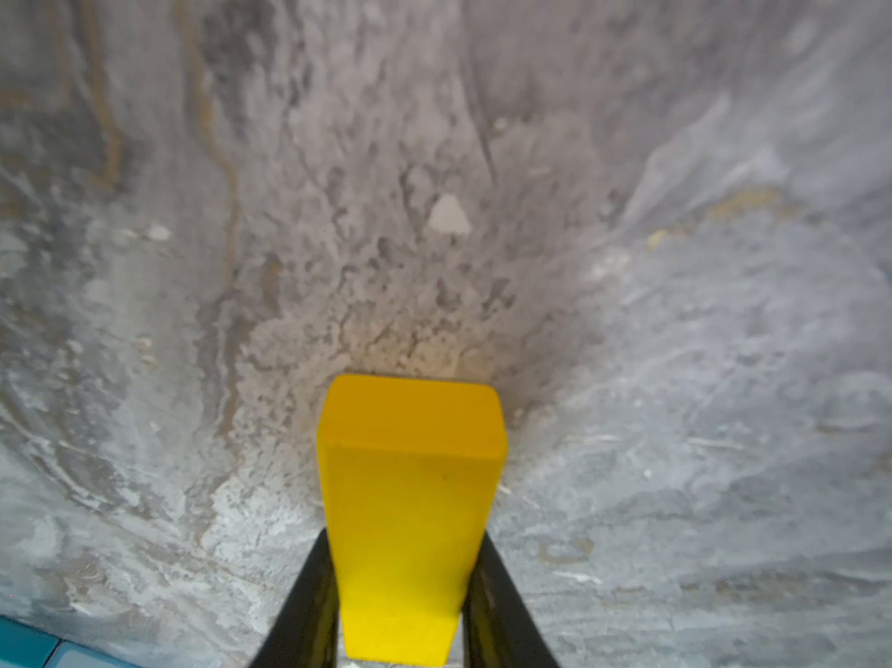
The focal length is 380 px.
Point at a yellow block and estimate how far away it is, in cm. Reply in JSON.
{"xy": [412, 442], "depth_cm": 6.1}
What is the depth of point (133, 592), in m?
0.15
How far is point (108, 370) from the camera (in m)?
0.08
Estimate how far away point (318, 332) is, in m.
0.07
